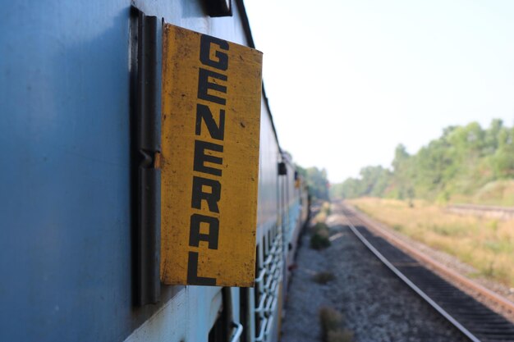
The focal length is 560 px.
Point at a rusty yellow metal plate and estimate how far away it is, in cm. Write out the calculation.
Location: (209, 159)
Edges: (207, 36), (209, 285)
Apparent span = sqrt((209 - 207)^2 + (285 - 36)^2) = 249 px
True span: about 48.0 cm
Distance from the camera = focal length * true span / apparent span = 560 * 48.0 / 249 = 108.0 cm
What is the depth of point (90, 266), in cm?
106.5
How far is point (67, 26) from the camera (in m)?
1.062
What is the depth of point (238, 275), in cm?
108.4
